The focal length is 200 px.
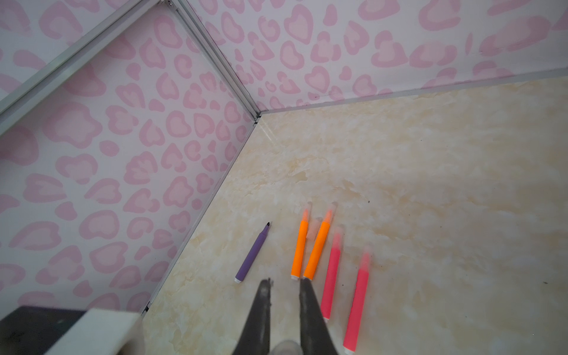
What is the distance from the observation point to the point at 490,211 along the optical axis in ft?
0.867

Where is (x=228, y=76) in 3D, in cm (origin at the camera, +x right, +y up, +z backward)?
(-17.8, 31.5, -65.7)

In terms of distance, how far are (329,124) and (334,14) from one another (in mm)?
214

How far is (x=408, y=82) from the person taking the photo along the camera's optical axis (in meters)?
0.452

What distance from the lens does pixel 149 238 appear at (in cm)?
55.1

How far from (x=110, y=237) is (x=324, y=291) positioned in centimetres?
52.0

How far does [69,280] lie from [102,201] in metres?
0.169

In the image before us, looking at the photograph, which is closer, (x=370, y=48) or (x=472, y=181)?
(x=472, y=181)

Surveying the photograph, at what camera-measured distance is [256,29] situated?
512 mm

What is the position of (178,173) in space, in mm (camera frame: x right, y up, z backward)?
(-311, 12, -592)

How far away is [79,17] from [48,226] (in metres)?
0.405

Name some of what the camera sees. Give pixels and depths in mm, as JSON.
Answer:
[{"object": "wall", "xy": [123, 184], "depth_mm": 495}]

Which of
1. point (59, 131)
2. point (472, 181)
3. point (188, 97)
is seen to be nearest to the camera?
point (472, 181)

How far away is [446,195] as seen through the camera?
299mm

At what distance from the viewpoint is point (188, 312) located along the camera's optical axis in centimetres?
41.5

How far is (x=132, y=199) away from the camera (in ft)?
1.683

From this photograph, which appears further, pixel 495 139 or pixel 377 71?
pixel 377 71

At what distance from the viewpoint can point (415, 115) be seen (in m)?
0.398
